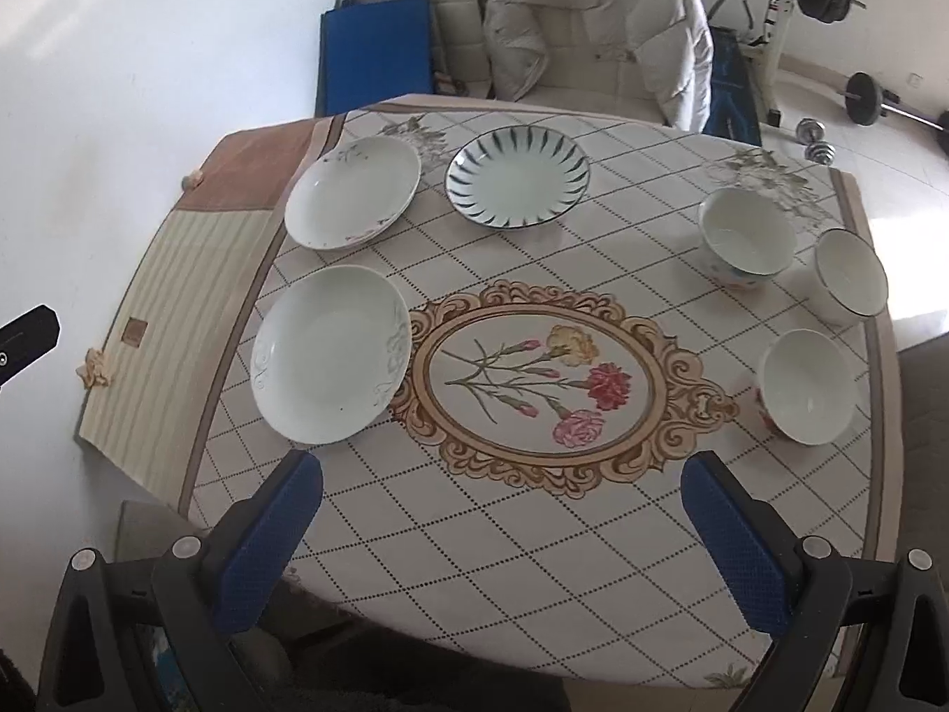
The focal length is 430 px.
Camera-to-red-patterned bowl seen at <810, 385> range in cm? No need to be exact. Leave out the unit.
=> 36
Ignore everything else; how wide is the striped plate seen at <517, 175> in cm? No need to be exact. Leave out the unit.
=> 19
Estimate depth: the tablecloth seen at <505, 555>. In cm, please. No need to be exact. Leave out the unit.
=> 36
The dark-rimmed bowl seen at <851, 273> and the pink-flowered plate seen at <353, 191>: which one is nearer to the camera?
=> dark-rimmed bowl
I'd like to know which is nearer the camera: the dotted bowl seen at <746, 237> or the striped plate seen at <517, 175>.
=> dotted bowl
